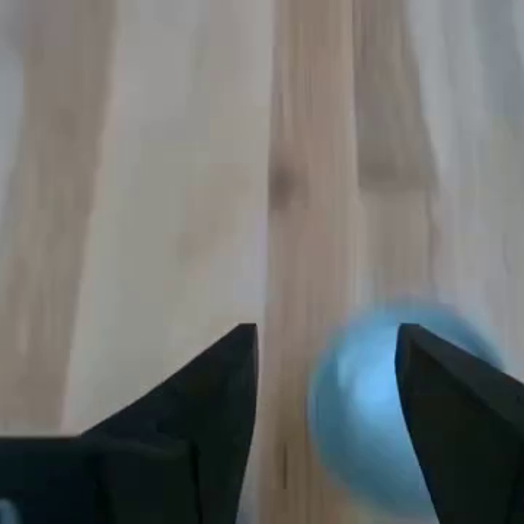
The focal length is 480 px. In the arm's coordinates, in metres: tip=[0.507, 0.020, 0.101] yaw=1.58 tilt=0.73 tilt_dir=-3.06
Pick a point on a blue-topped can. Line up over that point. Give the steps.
Blue-topped can: pixel (374, 401)
Spot straight below the gripper: (325, 395)
Gap right in the picture ≈ 0.020 m
Gap up in the picture ≈ -0.002 m
Picture right, in the arm's axes = (cos(yaw), sin(yaw)) = (cos(1.58), sin(1.58)) = (-0.009, 1.000)
Picture up, in the arm's axes = (-sin(yaw), cos(yaw)) = (-1.000, -0.009)
Move = gap right × picture right + gap up × picture up = 0.020 × (-0.009, 1.000) + (-0.002) × (-1.000, -0.009) = (0.002, 0.020) m
New position = tip + move = (0.507, 0.020) + (0.002, 0.020) = (0.509, 0.040) m
Distance to move = √(0.002² + 0.020²) = 0.02010 m
Lined up before moving (within 0.02 m)? 0.02010 ≥ 0.02, so no
